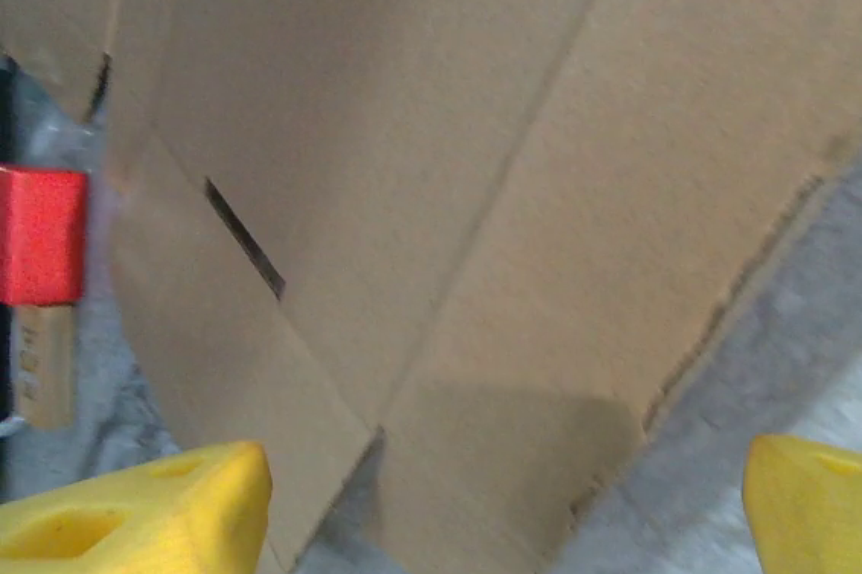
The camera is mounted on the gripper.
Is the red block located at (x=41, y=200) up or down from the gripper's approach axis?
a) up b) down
b

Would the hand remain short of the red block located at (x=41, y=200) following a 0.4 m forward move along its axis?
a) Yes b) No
b

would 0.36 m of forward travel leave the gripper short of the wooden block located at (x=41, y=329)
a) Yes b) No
b

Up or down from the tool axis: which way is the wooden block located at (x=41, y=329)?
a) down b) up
a

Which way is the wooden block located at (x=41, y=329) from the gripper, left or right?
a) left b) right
a

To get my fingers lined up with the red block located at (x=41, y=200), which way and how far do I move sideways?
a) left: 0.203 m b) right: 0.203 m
a

